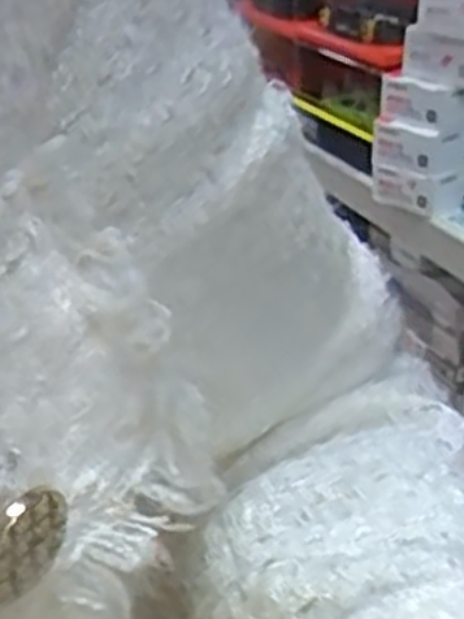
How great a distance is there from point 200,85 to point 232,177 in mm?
23

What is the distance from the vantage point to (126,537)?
0.17 m

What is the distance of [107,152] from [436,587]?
0.11 meters

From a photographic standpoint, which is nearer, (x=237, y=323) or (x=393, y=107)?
(x=237, y=323)

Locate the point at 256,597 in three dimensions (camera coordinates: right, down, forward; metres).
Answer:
(0.006, 0.068, 0.226)

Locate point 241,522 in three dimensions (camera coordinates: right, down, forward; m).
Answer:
(0.002, 0.056, 0.252)

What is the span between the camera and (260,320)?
0.25 m

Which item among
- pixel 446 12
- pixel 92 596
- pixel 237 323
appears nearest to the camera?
pixel 92 596

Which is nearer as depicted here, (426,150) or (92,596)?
(92,596)

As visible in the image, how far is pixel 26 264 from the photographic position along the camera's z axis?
0.549ft

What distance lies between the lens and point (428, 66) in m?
0.80

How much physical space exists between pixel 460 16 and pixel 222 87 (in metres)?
0.58

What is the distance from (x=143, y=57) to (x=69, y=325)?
0.230 ft

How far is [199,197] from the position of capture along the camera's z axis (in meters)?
0.23

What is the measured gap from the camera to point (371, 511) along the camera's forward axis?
240 mm

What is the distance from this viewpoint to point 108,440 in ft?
0.57

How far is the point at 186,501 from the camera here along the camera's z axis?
0.560ft

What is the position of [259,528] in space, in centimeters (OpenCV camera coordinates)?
(0.7, 5.7, 24.9)

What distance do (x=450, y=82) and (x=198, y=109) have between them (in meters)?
0.62

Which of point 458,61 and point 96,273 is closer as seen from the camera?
point 96,273

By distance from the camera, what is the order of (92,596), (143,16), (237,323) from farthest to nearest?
(237,323)
(143,16)
(92,596)

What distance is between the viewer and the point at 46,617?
0.519ft

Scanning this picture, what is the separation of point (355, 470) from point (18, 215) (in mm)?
121
